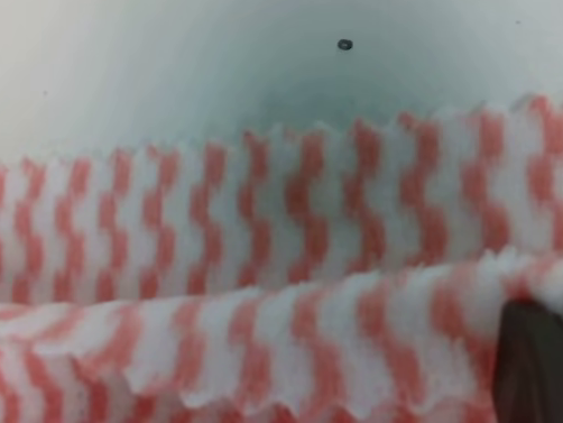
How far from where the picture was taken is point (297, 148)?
0.18 meters

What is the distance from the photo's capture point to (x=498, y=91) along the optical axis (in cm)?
16.5

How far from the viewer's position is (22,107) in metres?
0.21

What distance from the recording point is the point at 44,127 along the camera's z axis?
203mm

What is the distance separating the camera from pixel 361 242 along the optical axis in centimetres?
16.5

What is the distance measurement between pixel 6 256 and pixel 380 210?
0.364ft

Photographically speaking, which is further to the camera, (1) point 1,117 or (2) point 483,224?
(1) point 1,117

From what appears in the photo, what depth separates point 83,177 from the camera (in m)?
0.20

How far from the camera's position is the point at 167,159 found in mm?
189

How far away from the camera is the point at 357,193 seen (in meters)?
0.17

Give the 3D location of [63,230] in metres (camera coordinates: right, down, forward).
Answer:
(-0.062, 0.005, 0.196)

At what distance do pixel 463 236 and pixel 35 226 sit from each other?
0.396ft

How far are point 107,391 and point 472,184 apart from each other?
101mm

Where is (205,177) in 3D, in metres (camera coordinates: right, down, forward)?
(-0.020, -0.009, 0.184)

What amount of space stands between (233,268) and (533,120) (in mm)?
81

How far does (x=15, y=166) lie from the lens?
204 mm

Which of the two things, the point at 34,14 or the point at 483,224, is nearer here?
the point at 483,224

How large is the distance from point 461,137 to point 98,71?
10.7 centimetres

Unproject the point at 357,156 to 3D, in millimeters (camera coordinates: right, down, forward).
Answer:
(19, -14, 170)
